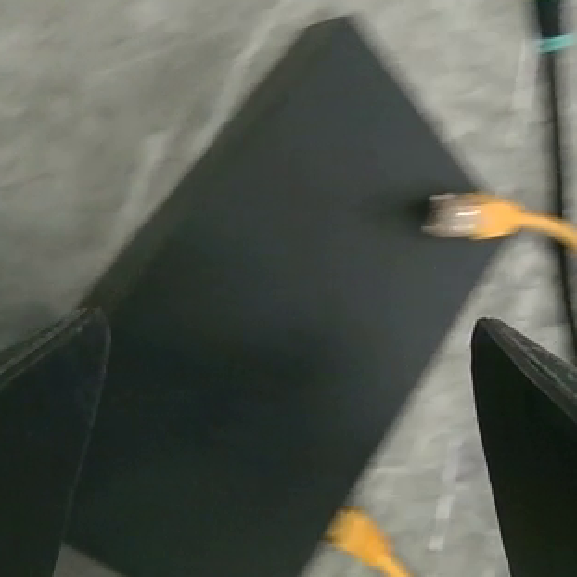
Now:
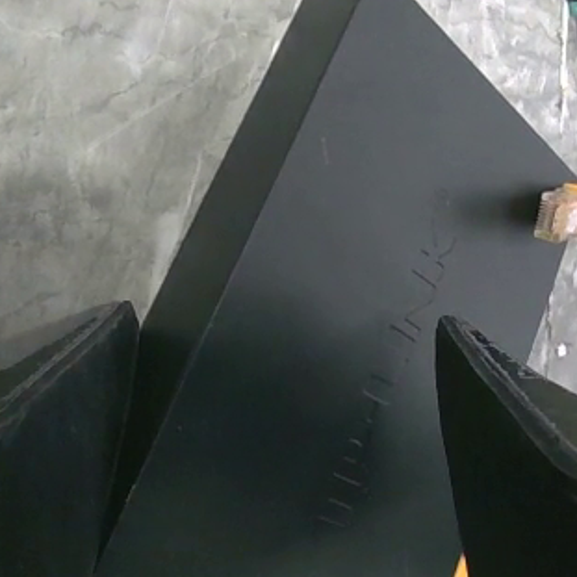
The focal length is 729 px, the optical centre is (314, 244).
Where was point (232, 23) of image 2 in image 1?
[229, 2]
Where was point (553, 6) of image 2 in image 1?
[519, 39]
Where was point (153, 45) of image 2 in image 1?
[162, 7]
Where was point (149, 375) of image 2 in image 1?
moved
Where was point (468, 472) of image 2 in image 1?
on the gripper
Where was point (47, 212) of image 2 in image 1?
[60, 114]
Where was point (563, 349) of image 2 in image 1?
hidden
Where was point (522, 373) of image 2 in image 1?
on the gripper
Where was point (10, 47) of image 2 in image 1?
out of view
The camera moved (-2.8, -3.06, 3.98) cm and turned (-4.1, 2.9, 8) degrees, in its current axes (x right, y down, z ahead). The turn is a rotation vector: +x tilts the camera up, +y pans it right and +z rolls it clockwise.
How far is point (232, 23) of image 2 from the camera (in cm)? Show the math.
Same point in image 1: (229, 2)
Lens distortion: small
Corrected for the turn = (229, 2) rotated by (4.1, -2.9, -8) degrees = (151, -42)
Disparity in x = 151 - 232 = -81 px
Pixels from centre = 151 - 314 = -163 px
Depth = (focal length * move right - pixels from centre * move ahead) / disparity = (729 * (-2.8) - (-163) * 3.98) / (-81) = (-2041.2 - (-648.74)) / (-81) = -1392.46 / (-81) = 17.2 cm
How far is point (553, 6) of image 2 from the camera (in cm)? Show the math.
Same point in image 1: (519, 39)
Lens distortion: small
Corrected for the turn = (519, 39) rotated by (4.1, -2.9, -8) degrees = (450, -40)
Disparity in x = 450 - 553 = -103 px
Pixels from centre = 450 - 314 = 136 px
Depth = (focal length * move right - pixels from centre * move ahead) / disparity = (729 * (-2.8) - 136 * 3.98) / (-103) = (-2041.2 - 541.28) / (-103) = -2582.48 / (-103) = 25.1 cm
